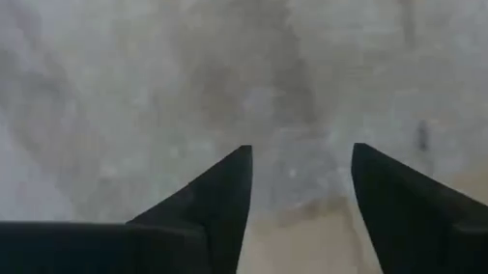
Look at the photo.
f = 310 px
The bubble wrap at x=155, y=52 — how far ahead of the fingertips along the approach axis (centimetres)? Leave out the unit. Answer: 1.7
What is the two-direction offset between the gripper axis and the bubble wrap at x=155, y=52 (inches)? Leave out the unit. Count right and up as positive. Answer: -2.1, 1.3
